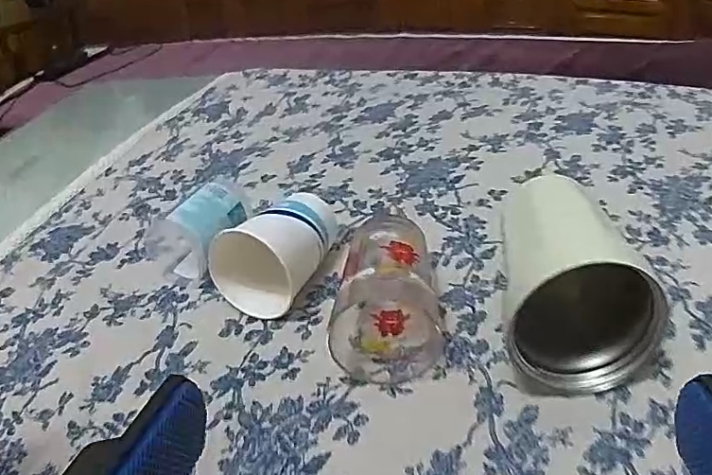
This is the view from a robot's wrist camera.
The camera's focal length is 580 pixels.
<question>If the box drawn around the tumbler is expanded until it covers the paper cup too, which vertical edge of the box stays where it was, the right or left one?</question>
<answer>right</answer>
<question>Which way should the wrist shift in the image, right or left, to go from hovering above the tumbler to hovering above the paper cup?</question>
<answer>left</answer>
